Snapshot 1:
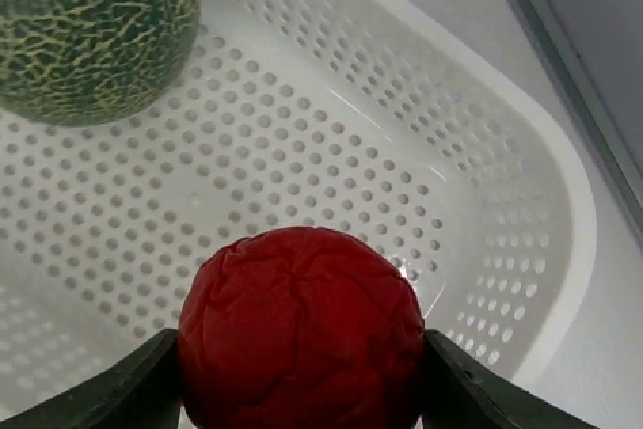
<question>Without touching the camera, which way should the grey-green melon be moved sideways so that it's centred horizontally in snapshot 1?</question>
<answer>right</answer>
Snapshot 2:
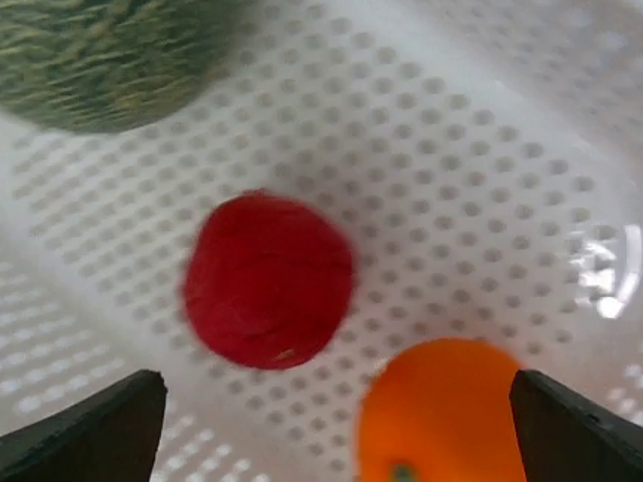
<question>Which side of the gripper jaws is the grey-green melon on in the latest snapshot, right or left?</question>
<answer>left</answer>
